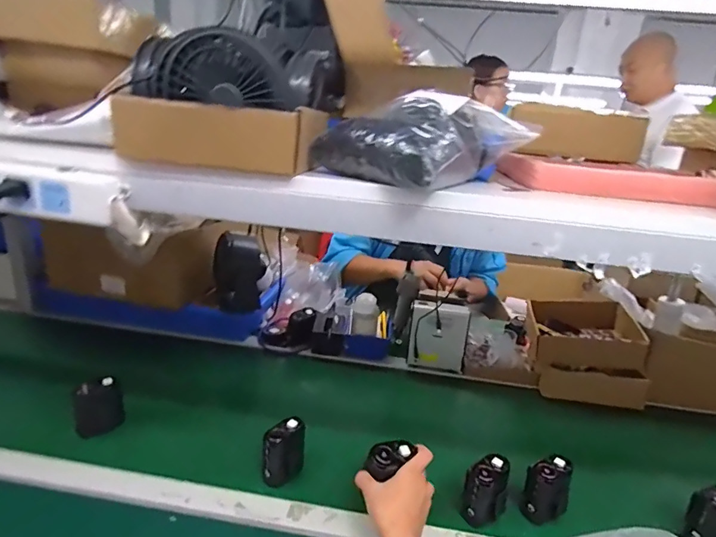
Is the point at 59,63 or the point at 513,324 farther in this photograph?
the point at 513,324

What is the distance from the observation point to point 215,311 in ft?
3.174

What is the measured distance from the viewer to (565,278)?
72.97 inches

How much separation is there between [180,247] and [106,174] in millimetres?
454

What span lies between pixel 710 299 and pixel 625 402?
350 millimetres

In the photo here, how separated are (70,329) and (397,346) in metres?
0.732

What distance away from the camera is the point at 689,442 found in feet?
2.814

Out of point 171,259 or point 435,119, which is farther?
point 171,259

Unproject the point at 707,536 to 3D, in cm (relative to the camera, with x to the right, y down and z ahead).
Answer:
(47.2, 36.1, 56.2)

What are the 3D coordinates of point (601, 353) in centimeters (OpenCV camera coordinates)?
(50.0, 17.4, 86.0)

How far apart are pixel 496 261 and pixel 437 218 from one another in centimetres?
100.8

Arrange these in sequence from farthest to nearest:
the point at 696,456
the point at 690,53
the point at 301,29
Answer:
the point at 690,53 → the point at 696,456 → the point at 301,29

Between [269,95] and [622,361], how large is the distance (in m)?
0.841

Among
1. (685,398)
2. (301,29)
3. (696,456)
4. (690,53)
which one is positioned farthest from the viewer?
(690,53)

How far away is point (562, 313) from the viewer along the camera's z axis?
1007 mm

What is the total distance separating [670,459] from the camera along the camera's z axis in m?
0.816

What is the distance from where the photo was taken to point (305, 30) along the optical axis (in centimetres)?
58.9

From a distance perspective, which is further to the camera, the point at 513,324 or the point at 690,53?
the point at 690,53

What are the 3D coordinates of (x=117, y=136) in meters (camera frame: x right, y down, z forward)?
(-0.267, -0.147, 0.479)

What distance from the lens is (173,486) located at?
599 millimetres

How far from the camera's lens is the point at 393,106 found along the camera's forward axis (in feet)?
1.558

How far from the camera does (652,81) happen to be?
1717mm

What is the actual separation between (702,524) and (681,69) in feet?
5.794
